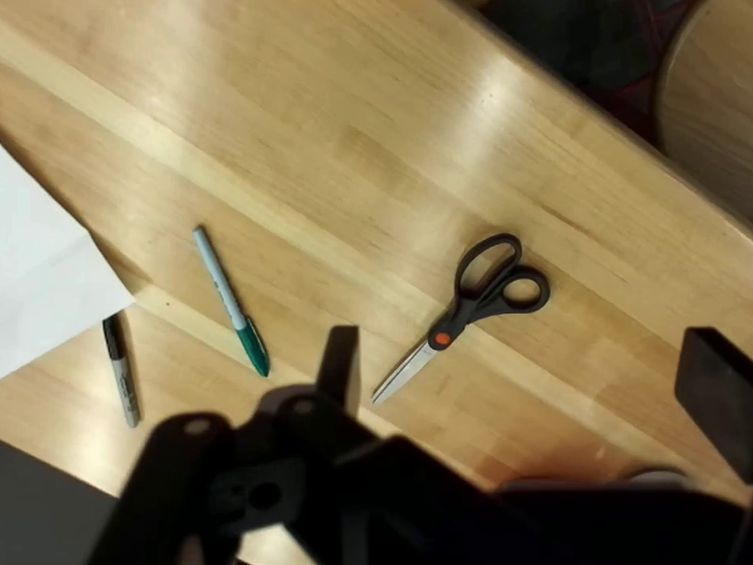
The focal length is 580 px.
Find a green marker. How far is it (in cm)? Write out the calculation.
Position in the image: (231, 300)
Opposite edges: (194, 228), (268, 375)
Size in the image = sqrt((268 - 194)^2 + (375 - 228)^2) = 165 px
Actual size ≈ 13.8 cm
Distance from the camera = focal length * actual size / size in the image = 580 * 13.8 / 165 = 48.5 cm
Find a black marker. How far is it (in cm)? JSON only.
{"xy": [122, 376], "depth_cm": 51.9}
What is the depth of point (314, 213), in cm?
42.8
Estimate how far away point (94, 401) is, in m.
0.555
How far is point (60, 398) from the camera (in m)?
0.557
